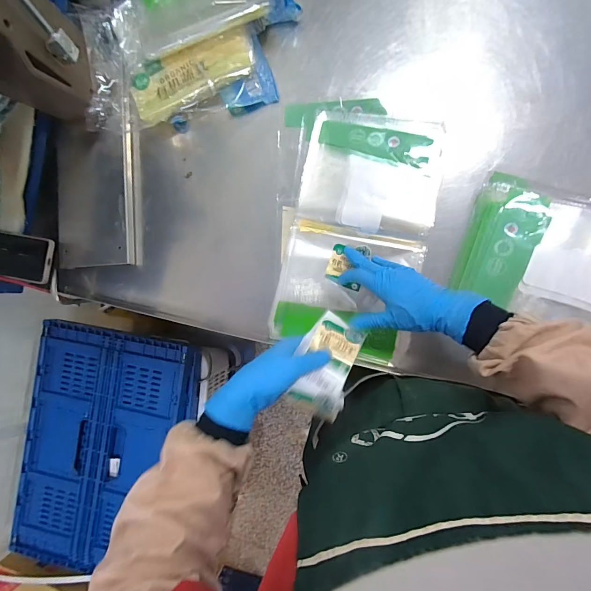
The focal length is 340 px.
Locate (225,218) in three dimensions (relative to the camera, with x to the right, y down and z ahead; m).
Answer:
(-0.216, -0.236, 1.048)

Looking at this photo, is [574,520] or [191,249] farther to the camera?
[191,249]

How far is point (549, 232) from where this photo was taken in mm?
476

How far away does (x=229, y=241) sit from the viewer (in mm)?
1053

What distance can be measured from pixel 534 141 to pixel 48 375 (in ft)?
3.664

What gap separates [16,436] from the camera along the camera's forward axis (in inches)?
35.20

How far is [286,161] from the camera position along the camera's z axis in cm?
57.2

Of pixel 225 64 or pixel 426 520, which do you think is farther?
pixel 225 64

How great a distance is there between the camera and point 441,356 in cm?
55.5

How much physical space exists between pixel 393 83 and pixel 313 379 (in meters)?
0.479

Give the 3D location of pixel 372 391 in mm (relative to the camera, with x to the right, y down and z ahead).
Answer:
(106, 132, 467)

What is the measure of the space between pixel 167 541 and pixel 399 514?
229 millimetres

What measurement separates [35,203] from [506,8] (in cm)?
83.2

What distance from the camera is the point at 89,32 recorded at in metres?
0.566

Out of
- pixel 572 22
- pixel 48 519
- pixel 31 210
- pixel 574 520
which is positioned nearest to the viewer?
pixel 574 520

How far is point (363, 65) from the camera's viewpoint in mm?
557

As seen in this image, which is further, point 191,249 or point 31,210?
point 191,249

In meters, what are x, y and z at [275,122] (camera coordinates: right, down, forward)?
(-0.034, -0.291, 0.572)

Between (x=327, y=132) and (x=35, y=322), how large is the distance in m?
0.901

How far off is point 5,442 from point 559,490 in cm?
115.3

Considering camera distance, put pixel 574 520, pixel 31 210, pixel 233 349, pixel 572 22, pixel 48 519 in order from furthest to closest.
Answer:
pixel 233 349, pixel 48 519, pixel 31 210, pixel 572 22, pixel 574 520

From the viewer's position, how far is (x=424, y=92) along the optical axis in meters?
0.532

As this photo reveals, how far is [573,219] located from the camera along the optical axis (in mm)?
474
